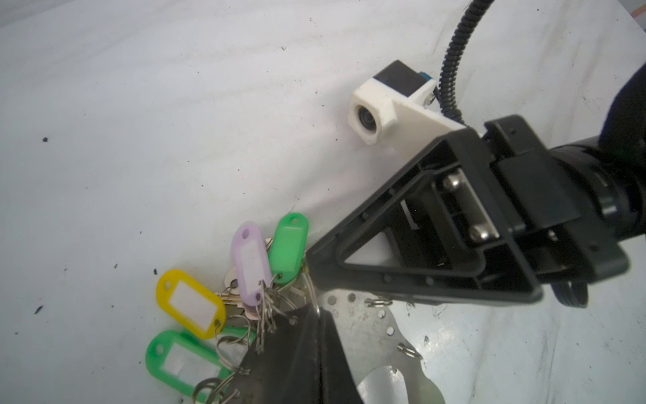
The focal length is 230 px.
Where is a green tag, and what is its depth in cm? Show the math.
Position in the image: (290, 237)
Endpoints: (279, 283), (294, 213)
Span in the image = √((294 − 279)² + (283 − 213)²) = 72 px
Actual span ≈ 4.4 cm
Distance from the camera = focal length × actual span / span in the image = 230 × 4.4 / 72 = 14.1 cm
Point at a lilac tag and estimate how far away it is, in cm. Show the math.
Position in the image: (247, 246)
Endpoints: (243, 225), (259, 304)
Span in the image = √((259 − 243)² + (304 − 225)²) = 81 px
Actual span ≈ 4.7 cm
Distance from the camera = focal length × actual span / span in the image = 230 × 4.7 / 81 = 13.3 cm
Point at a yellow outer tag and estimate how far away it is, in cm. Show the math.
Position in the image: (185, 299)
Endpoints: (159, 280), (222, 328)
Span in the image = √((222 − 159)² + (328 − 280)²) = 79 px
Actual span ≈ 4.4 cm
Distance from the camera = focal length × actual span / span in the image = 230 × 4.4 / 79 = 12.8 cm
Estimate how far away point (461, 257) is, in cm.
9.0
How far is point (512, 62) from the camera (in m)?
0.279
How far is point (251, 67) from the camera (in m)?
0.199
